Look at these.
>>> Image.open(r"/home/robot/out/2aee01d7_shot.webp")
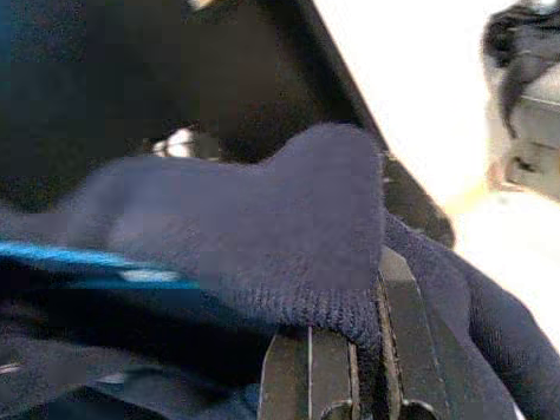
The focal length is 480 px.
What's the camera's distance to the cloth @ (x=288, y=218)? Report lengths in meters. From where the picture was taken, the cloth @ (x=288, y=218) is about 0.092 m away.
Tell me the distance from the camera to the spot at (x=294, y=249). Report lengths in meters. Along the camera's viewing axis, the spot at (x=294, y=249) is 0.085 m out.
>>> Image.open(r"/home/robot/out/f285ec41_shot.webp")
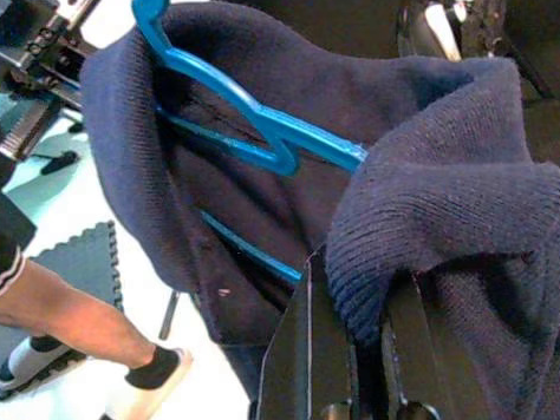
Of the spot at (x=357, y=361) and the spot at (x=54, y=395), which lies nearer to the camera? Out of the spot at (x=357, y=361) and the spot at (x=54, y=395), closest to the camera is the spot at (x=357, y=361).
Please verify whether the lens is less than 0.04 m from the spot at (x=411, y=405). No
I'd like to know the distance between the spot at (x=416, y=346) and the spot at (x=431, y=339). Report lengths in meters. The distance from the spot at (x=416, y=346) to the spot at (x=431, y=339) is 0.003 m.
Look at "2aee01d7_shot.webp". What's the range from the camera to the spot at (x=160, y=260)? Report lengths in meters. The spot at (x=160, y=260) has a depth from the camera of 0.095 m.
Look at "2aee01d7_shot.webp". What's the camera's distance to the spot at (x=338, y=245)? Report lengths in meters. The spot at (x=338, y=245) appears at a camera distance of 0.084 m.
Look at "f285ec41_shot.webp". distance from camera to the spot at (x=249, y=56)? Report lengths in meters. Along the camera's viewing axis, the spot at (x=249, y=56) is 0.150 m out.
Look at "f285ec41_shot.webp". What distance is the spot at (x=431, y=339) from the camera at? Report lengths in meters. The spot at (x=431, y=339) has a depth from the camera of 0.070 m.
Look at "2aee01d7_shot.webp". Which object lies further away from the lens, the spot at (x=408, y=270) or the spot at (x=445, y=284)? Between the spot at (x=408, y=270) and the spot at (x=445, y=284), the more distant from the lens is the spot at (x=445, y=284).
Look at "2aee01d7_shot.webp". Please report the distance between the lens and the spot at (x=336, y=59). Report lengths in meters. The depth of the spot at (x=336, y=59) is 0.977 m.
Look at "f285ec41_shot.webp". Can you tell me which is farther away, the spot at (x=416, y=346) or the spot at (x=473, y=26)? Of the spot at (x=416, y=346) and the spot at (x=473, y=26), the more remote from the camera is the spot at (x=473, y=26).
